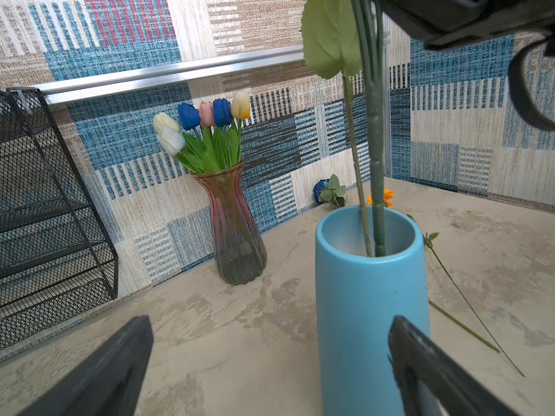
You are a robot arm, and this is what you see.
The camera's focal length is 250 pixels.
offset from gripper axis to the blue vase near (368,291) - 6.1 cm to the right and 3.4 cm down
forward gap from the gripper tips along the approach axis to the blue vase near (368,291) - 4.8 cm
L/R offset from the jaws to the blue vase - 6.1 cm to the right
